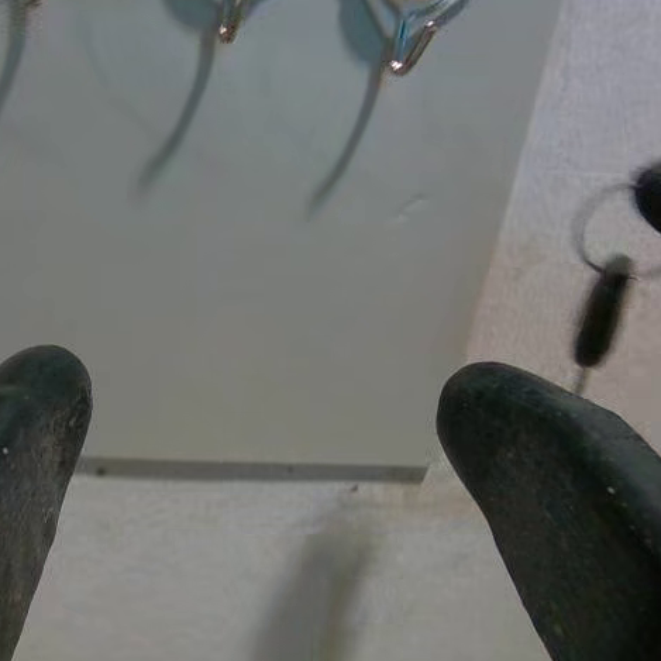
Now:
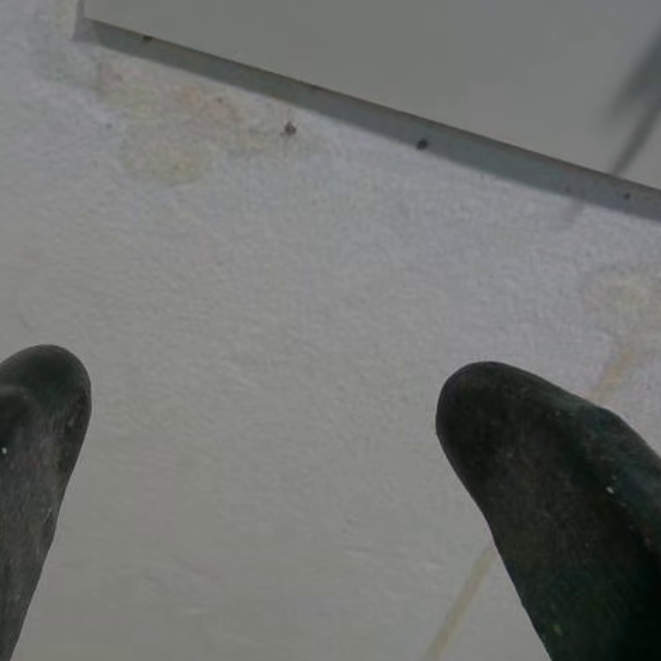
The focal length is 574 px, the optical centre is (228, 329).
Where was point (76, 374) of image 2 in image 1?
on the gripper
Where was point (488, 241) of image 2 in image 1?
[185, 535]
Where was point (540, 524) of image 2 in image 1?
on the gripper
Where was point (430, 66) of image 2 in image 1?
hidden
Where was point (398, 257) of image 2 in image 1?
[108, 568]
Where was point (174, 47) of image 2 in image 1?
out of view
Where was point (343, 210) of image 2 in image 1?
hidden
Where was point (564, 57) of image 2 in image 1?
[186, 389]
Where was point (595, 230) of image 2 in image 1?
[273, 503]
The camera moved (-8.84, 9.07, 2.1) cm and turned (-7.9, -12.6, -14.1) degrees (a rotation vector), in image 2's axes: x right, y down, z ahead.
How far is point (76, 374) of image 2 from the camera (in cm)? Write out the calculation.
Match in image 1: it moves with the camera, so can't triangulate
Depth ≈ 9.7 cm
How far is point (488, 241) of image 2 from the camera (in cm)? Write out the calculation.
Match in image 1: (185, 535)
Lens distortion: small
Without the rotation = (185, 535) rotated by (7.9, 12.6, 14.1) degrees = (272, 449)
Parallax in x = 272 - 488 = -216 px
Pixels from centre = 272 - 228 = 44 px
Depth = (focal length * move right - pixels from centre * move ahead) / parallax = (574 * (-8.84) - 44 * 2.1) / (-216) = (-5074.16 - 92.4) / (-216) = -5166.56 / (-216) = 23.9 cm
